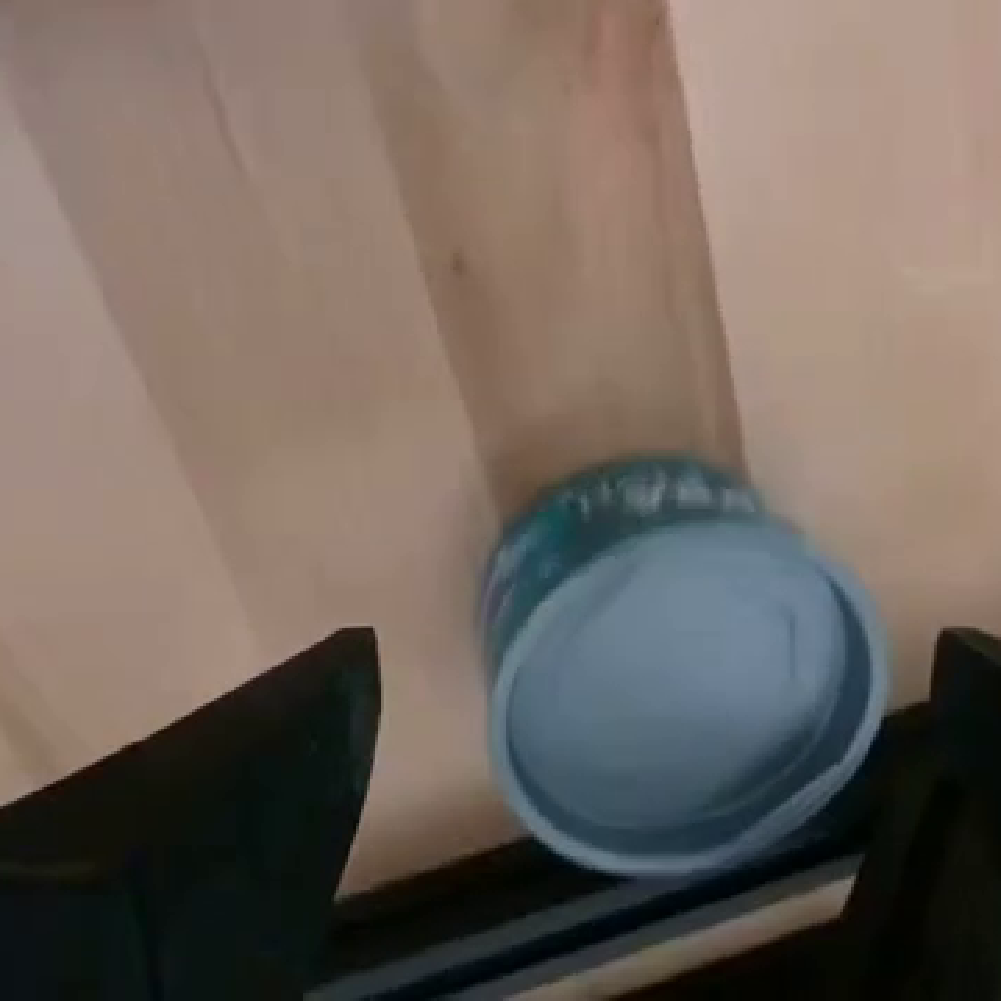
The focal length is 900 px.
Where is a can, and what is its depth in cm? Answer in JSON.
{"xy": [674, 682], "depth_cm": 13.5}
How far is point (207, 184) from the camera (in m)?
0.122
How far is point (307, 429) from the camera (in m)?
0.138
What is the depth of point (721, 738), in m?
0.140
